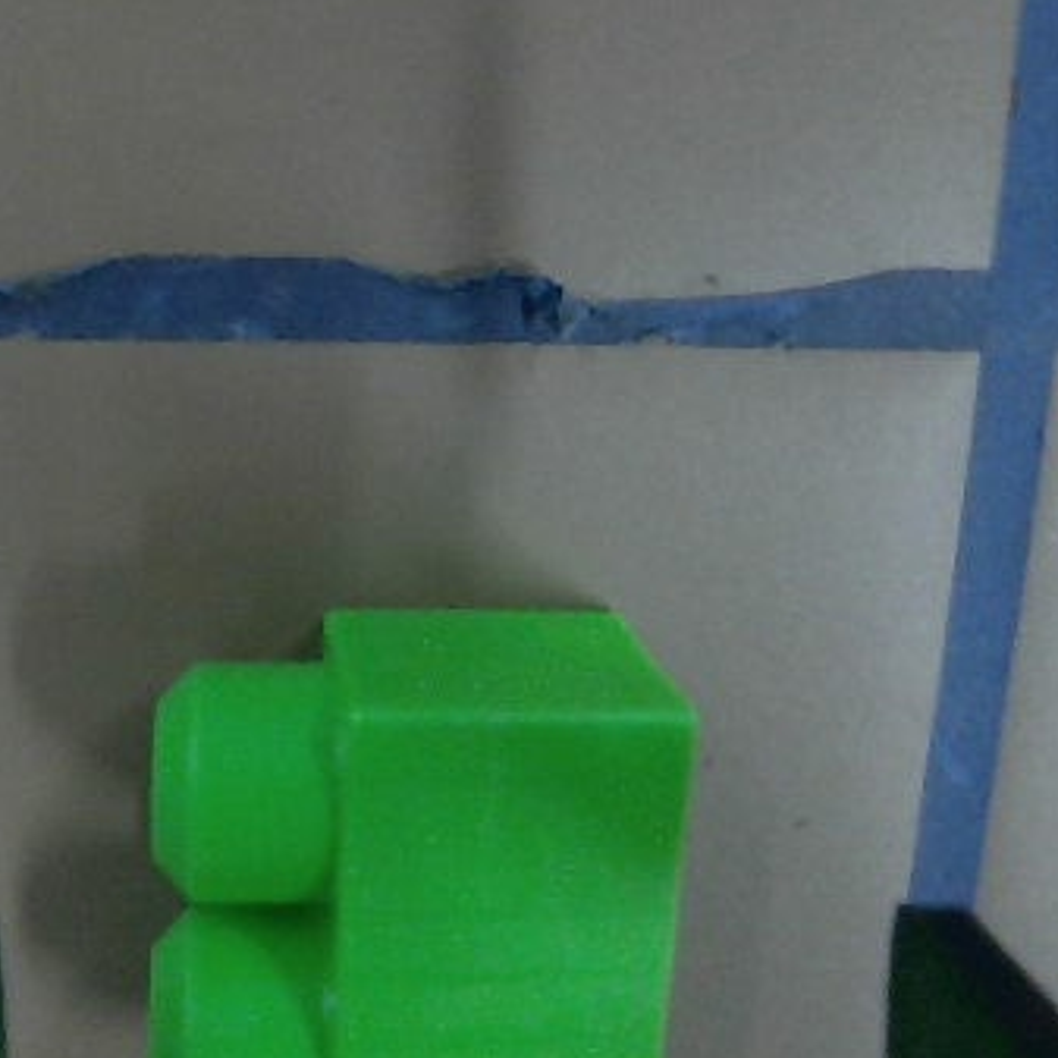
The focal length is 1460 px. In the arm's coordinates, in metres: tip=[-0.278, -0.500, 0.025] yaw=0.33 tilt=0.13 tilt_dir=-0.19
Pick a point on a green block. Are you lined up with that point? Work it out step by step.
Green block: pixel (425, 827)
Going straight down, the gripper lands at: (437, 946)
Gap right in the image: about -0.002 m
Gap up in the image: about 0.016 m
Image right, in the arm's axes = (cos(yaw), sin(yaw)) = (cos(0.33), sin(0.33)) = (0.946, 0.324)
Image up, in the arm's axes = (-sin(yaw), cos(yaw)) = (-0.324, 0.946)
Move = gap right * image right + gap up * image up = -0.002 * (0.946, 0.324) + 0.016 * (-0.324, 0.946) = (-0.007, 0.014) m
Goal = tip + move = (-0.278, -0.500) + (-0.007, 0.014) = (-0.285, -0.486) m
Length of the move = sqrt((-0.007)^2 + 0.014^2) = 0.016 m
Lined up (within 0.02 m)? 0.016 < 0.02, so yes
